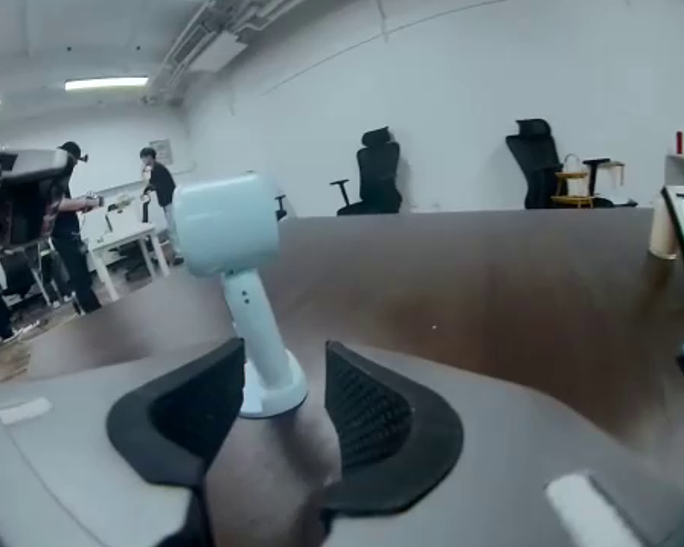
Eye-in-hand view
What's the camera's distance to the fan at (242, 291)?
about 0.15 m
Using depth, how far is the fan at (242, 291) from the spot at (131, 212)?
about 2.18 m
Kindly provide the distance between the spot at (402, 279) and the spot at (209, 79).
about 4.75 m
